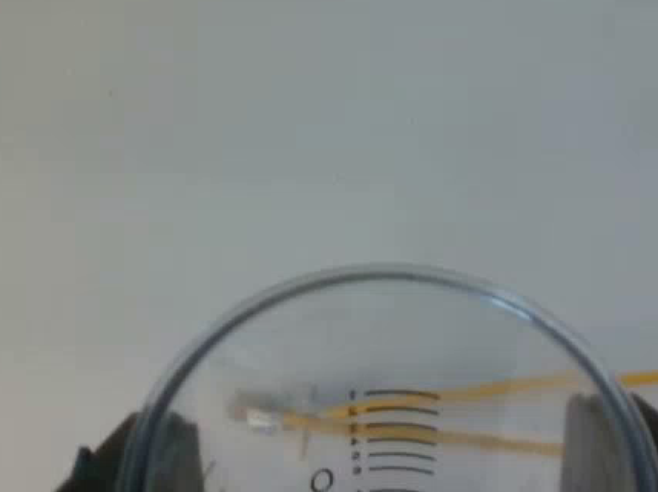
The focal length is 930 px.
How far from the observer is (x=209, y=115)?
72.3 cm

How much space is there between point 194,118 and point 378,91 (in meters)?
0.144

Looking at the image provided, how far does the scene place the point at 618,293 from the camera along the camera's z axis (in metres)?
0.690

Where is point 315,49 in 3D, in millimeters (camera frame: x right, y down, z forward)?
(-11, -153, 732)

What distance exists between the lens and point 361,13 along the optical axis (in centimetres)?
73.5

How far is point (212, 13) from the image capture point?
73.8cm

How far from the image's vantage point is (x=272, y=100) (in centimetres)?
72.5

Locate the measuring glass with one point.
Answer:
(384, 385)

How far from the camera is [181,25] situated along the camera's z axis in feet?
2.421

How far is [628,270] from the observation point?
0.692m

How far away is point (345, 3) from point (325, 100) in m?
0.080

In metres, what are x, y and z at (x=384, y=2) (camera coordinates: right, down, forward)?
(0.044, -0.191, 0.736)

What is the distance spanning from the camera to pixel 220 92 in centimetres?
72.7

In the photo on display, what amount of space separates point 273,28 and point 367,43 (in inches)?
2.92
